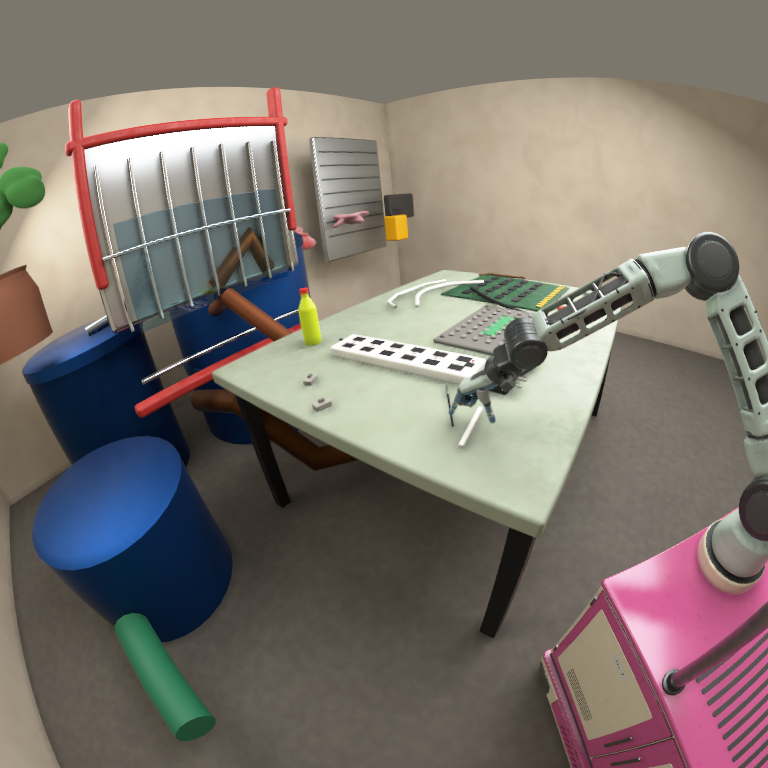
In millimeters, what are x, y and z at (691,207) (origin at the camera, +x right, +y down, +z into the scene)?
(2683, -1540, 2060)

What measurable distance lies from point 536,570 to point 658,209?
3.131m

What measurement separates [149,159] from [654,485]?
8.890 ft

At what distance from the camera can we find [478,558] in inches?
50.47

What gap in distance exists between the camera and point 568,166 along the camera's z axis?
264.0cm

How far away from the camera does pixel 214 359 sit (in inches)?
70.75

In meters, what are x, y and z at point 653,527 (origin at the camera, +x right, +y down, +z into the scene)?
(1.209, 0.644, 1.210)

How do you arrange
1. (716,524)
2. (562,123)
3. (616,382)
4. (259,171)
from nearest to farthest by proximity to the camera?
(716,524), (259,171), (616,382), (562,123)

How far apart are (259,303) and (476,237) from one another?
2.761 meters

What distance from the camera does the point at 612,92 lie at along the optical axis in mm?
1987

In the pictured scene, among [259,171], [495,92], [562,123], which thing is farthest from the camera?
[495,92]

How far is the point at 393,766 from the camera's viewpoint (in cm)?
61.7

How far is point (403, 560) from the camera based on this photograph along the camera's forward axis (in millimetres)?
1318

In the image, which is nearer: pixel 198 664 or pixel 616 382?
pixel 198 664

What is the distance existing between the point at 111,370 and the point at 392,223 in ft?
8.689

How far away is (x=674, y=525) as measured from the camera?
1181mm

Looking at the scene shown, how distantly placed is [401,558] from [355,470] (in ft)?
1.944

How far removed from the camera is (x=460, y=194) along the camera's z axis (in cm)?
348.3

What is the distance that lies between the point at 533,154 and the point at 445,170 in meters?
1.017

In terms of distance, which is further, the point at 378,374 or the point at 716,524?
the point at 378,374

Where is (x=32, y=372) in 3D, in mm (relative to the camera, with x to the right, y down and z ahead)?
(-1660, -54, 1125)

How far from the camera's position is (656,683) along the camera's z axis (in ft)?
1.079

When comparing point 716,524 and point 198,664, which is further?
point 198,664
